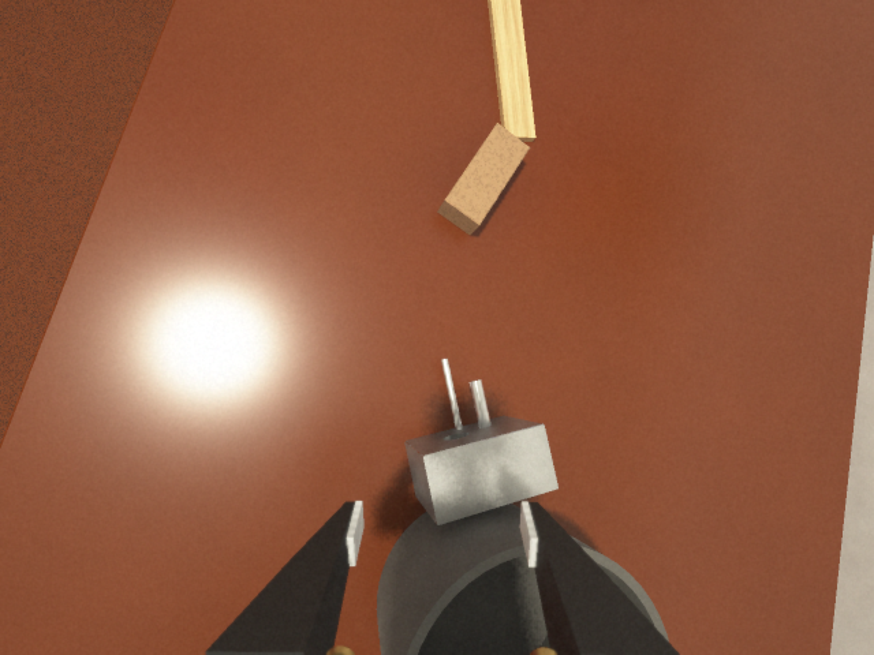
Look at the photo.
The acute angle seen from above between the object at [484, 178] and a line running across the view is 57 degrees.
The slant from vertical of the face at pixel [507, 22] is 90 degrees.
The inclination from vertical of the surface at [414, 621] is 0 degrees.
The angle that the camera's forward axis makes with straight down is 14 degrees.
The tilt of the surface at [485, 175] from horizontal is 0 degrees.
